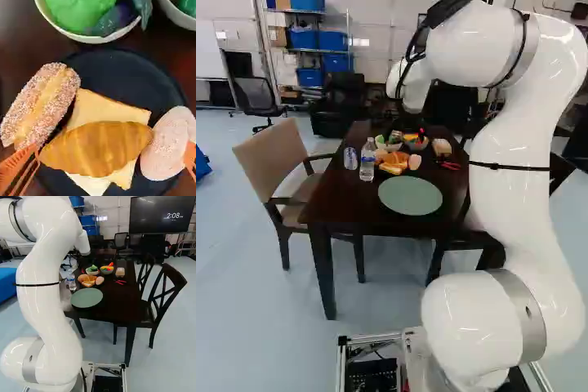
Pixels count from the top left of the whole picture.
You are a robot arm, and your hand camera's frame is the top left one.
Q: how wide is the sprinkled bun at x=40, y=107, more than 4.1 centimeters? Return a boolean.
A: true
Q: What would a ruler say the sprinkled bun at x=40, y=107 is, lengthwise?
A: 12.7 centimeters
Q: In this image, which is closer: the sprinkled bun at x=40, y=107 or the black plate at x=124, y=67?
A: the sprinkled bun
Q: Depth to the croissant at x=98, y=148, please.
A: 21.0 centimeters
